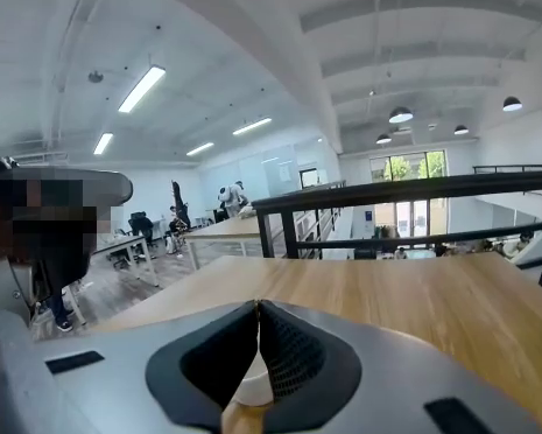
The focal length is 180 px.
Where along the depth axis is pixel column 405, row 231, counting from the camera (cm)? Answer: The camera is 601.4cm from pixel column 405, row 231.
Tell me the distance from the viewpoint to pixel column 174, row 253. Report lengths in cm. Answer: That's 368.8cm.
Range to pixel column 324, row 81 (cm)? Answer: It's about 364.0cm away.
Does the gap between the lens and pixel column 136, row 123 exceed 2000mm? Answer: yes
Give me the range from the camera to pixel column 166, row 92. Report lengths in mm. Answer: Roughly 3099mm from the viewpoint.
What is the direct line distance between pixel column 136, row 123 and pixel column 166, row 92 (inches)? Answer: Around 63.2in, point to point.
